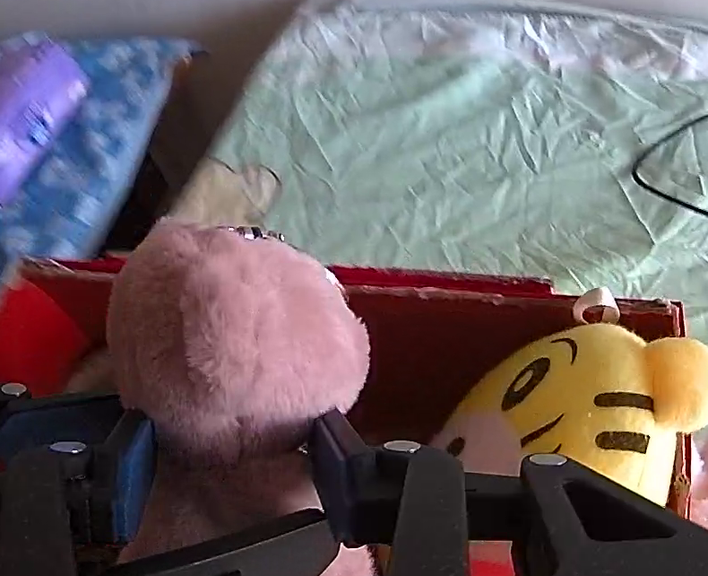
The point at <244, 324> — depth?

roughly 12.4 centimetres

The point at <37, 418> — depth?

roughly 16.0 centimetres

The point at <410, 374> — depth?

roughly 28.8 centimetres

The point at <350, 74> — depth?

roughly 51.6 centimetres

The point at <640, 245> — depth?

roughly 39.5 centimetres

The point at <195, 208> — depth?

roughly 46.0 centimetres

